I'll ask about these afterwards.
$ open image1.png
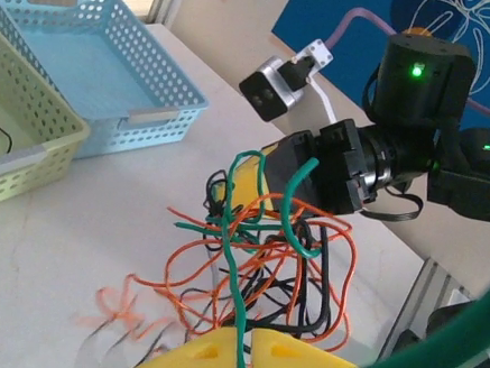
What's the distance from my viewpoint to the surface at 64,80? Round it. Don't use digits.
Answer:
Twenty-five inches.
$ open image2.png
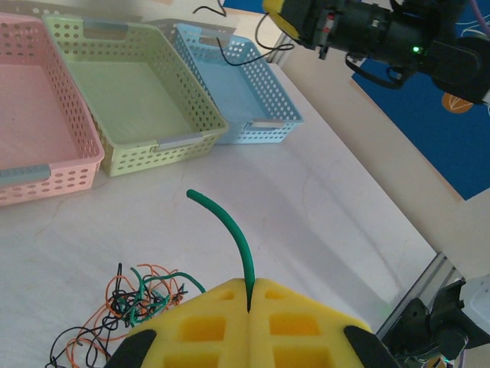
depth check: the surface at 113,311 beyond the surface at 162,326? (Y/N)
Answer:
Y.
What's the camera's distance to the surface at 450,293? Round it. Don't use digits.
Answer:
Eighteen inches.
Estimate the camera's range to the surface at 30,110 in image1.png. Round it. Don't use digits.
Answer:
Twenty-one inches.
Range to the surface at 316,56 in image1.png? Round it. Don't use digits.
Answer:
Thirteen inches.
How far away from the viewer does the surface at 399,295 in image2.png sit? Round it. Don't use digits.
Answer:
Twenty-three inches.
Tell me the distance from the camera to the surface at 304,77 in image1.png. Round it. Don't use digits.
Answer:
Thirteen inches.
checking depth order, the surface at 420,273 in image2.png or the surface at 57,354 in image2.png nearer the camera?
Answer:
The surface at 57,354 in image2.png.
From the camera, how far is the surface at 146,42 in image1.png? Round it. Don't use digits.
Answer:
Twenty-seven inches.
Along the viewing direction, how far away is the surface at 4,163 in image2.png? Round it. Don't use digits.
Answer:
Sixteen inches.
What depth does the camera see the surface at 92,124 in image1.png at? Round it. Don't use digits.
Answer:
Twenty inches.
